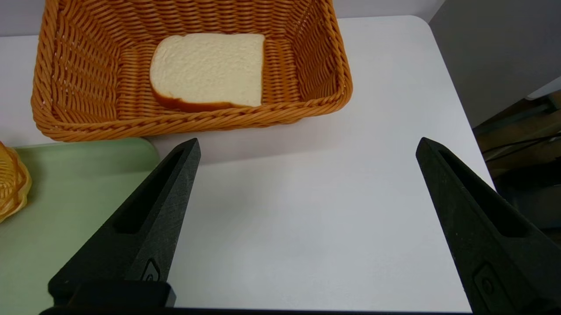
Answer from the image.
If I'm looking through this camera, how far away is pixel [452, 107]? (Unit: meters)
approximately 0.394 meters
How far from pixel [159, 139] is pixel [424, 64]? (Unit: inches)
approximately 15.0 inches
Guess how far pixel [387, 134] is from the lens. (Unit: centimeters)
approximately 36.9 centimeters
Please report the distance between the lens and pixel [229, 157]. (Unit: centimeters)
approximately 33.9 centimeters
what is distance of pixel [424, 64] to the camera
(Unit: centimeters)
approximately 41.6 centimeters
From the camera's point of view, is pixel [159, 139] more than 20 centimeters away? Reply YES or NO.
YES
